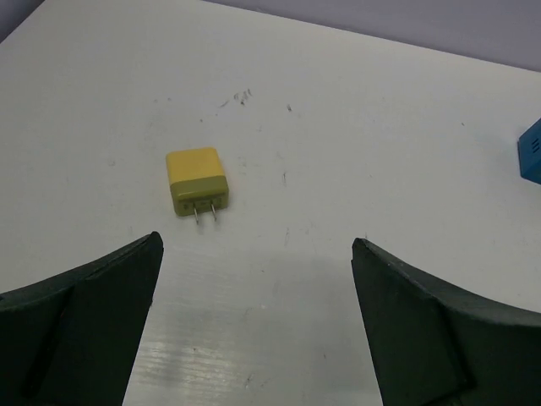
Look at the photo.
Quick one: depth of the point at (16, 68)?
A: 28.7 inches
B: 19.0 inches
C: 12.6 inches
C: 12.6 inches

Is it the point at (487, 65) or the point at (16, 83) that's farther from the camera?
A: the point at (16, 83)
B: the point at (487, 65)
B: the point at (487, 65)

What distance separates the point at (135, 147) from the camera?
A: 3.2 inches
B: 11.3 inches
C: 6.0 inches
D: 1.7 inches
B: 11.3 inches

Find the depth of the point at (532, 142).
A: 21.8 inches
B: 4.7 inches
C: 7.9 inches
D: 13.1 inches
D: 13.1 inches

Kindly provide the distance between the point at (135, 147) and the point at (532, 142).
A: 64.1 inches
B: 131.5 inches
C: 15.2 inches
D: 31.3 inches
C: 15.2 inches

distance from camera to the point at (158, 76)?
A: 5.0 inches
B: 8.2 inches
C: 13.4 inches
D: 3.0 inches
C: 13.4 inches

what depth is the point at (56, 211) at
A: 9.6 inches
B: 14.6 inches
A: 9.6 inches

